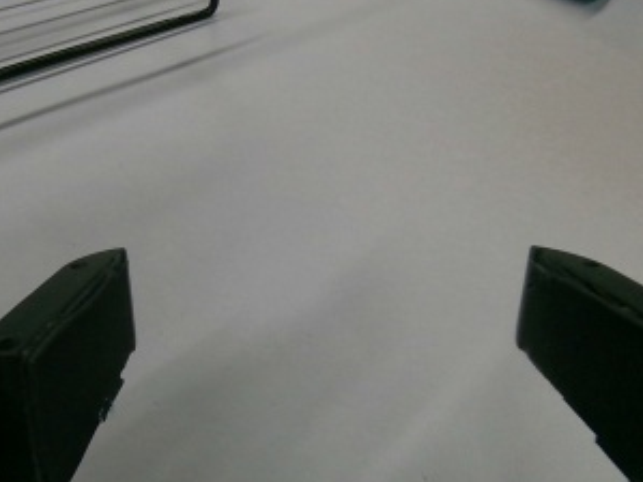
Give an estimate of the distance between the spot at pixel [478, 347] and the spot at pixel [549, 117]. [centimetres] Leave out the unit. -> 13.3
Give an estimate of the distance between the spot at pixel [181, 69] and the spot at pixel [547, 364]. [centimetres] Leave out the unit. -> 18.1
Give an estimate of the distance between the spot at pixel [439, 338] and the spot at pixel [235, 74]. [centimetres] Leave out the unit. -> 14.1
The spot at pixel [59, 125] is how far from the camera? [centimetres] Leave out the unit. -> 16.9
How far off is the spot at pixel [547, 364] from whoever took this picture? [centimetres] Leave out the unit. -> 8.9
How far does the camera sit from the spot at pixel [439, 338]? [centimetres] Leave out the unit. -> 14.9
